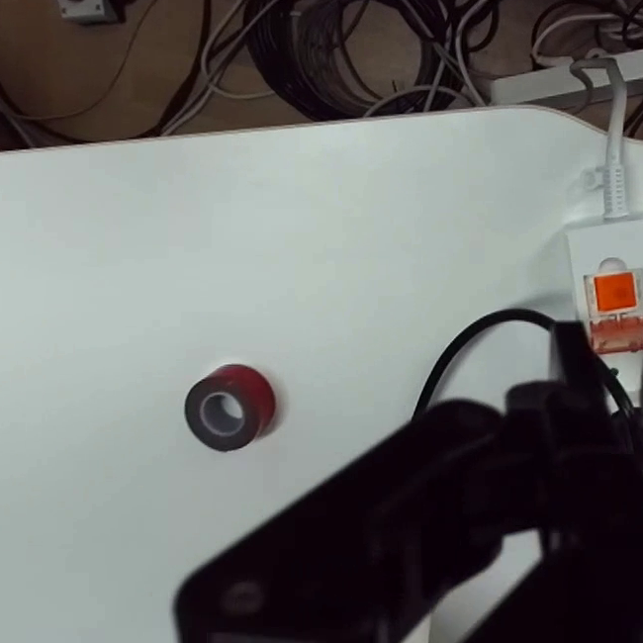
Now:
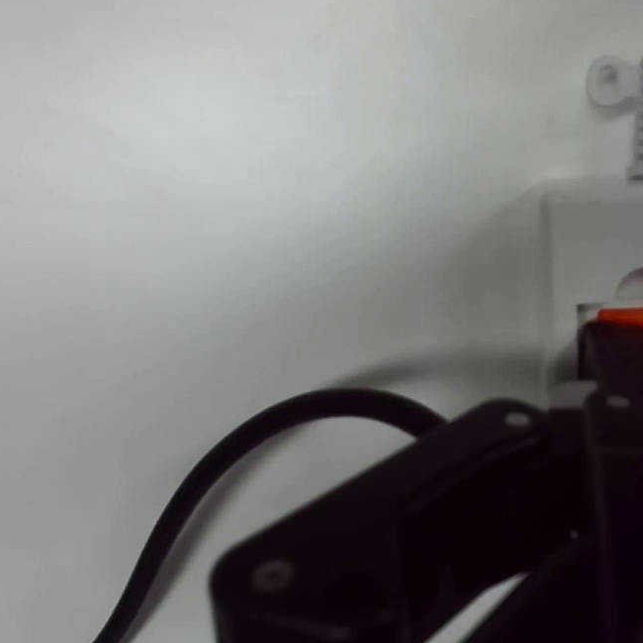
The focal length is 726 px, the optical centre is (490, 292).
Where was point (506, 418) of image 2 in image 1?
on the gripper
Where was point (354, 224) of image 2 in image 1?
[487, 250]
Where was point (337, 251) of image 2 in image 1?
[480, 263]
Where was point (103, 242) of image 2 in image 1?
[378, 270]
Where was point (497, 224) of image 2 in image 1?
[550, 243]
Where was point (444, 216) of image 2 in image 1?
[526, 242]
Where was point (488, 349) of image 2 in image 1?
[552, 300]
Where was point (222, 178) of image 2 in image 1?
[427, 237]
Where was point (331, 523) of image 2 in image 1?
on the gripper
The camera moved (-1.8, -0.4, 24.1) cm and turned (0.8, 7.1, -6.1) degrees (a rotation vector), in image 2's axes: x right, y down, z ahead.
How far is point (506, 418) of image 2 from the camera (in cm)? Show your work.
Match in image 1: it moves with the camera, so can't triangulate
Depth by eye ≈ 11.9 cm
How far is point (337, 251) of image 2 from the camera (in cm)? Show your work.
Match in image 1: (480, 263)
Lens distortion: small
Without the rotation = (480, 263) rotated by (-0.8, -7.1, 6.1) degrees = (392, 267)
Disparity in x = 392 − 337 = 55 px
Pixels from centre = 392 − 490 = -98 px
Depth = (focal length × move right − pixels from centre × move ahead) ÷ disparity = (726 × (-1.8) − (-98) × 24.1) ÷ 55 = (-1306.8 − (-2361.8)) ÷ 55 = 1055 ÷ 55 = 19.2 cm
